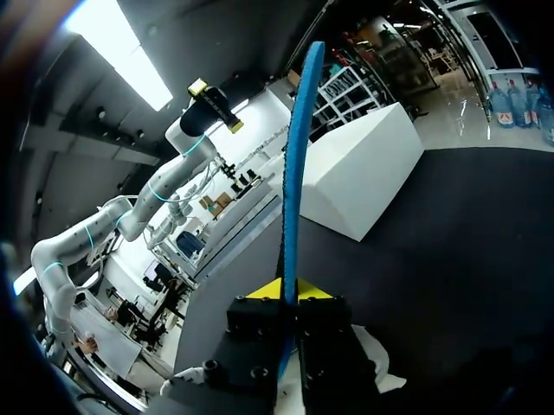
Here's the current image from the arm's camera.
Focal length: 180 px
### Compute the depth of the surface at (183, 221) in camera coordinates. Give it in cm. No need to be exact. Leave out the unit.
149

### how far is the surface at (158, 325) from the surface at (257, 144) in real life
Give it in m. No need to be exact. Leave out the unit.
5.30

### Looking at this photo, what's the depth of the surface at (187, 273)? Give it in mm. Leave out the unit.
1781

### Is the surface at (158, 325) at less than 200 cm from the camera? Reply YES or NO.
NO

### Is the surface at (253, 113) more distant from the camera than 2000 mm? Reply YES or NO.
YES

